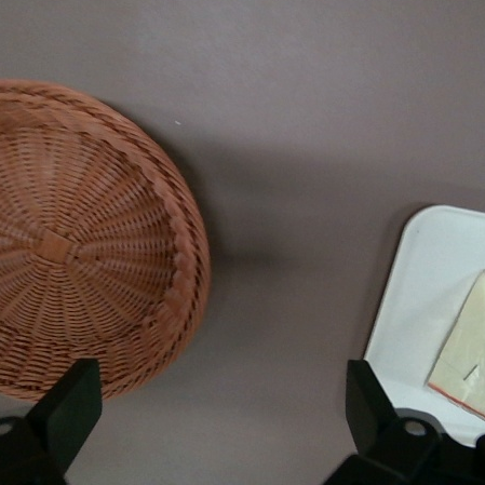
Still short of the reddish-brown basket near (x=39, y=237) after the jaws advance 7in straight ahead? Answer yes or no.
Yes.
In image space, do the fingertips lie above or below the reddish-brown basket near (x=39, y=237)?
Below.
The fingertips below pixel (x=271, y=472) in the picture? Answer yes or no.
No.
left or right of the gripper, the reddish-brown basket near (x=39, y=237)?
Left.
